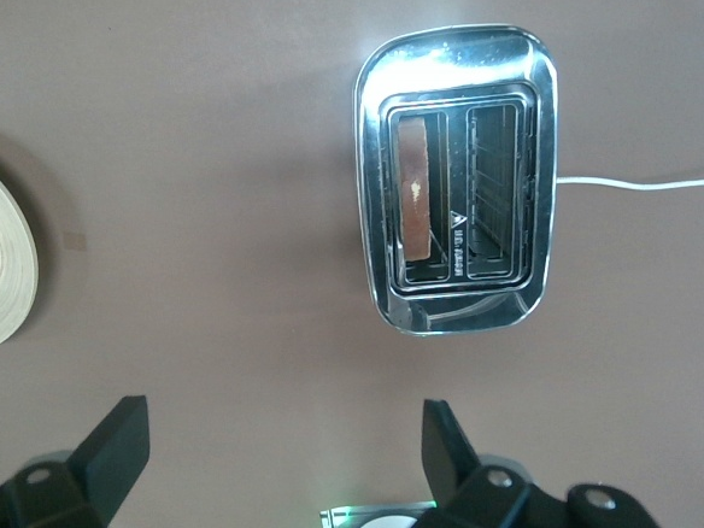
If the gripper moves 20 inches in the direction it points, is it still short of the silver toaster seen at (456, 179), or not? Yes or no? No.
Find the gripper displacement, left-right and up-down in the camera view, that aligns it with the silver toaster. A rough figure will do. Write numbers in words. Right five inches; up three inches.
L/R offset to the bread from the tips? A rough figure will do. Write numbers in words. Right three inches.
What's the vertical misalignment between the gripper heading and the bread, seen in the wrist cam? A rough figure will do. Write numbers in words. Up three inches.
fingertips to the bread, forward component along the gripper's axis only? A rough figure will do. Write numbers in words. Seven inches.
